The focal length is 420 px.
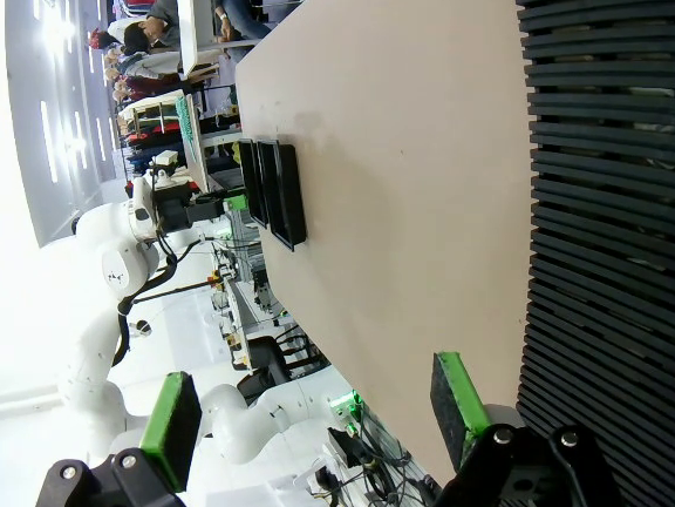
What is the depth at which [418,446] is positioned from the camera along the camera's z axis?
0.486 metres

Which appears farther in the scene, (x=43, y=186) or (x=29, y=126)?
(x=43, y=186)

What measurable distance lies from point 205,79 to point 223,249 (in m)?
3.976

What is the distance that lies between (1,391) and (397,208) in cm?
536.6

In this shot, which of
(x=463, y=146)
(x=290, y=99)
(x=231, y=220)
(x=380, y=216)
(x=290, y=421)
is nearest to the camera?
(x=463, y=146)

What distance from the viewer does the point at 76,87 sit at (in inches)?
229.33

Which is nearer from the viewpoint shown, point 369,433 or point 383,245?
point 383,245

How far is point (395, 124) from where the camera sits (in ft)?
1.246

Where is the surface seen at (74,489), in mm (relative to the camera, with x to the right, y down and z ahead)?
(-63, 57, 76)

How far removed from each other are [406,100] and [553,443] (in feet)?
1.057

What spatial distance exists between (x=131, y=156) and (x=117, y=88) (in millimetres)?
2375

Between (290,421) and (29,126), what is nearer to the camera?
(290,421)

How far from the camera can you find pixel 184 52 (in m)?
1.890

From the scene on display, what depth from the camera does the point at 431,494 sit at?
0.733 metres

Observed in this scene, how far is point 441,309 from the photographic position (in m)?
0.380

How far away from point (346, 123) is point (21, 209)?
14.656 feet

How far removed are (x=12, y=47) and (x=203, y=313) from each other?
373.6 centimetres

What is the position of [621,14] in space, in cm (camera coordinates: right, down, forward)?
(12.6, -10.6, 13.5)

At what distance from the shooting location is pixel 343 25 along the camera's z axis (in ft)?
1.361

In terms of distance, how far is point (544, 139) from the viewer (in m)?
0.205

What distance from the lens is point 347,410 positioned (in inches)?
40.91

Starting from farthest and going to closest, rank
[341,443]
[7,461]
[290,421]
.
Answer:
[7,461] → [341,443] → [290,421]

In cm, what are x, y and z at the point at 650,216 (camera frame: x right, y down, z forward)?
(14.5, -1.8, 15.7)
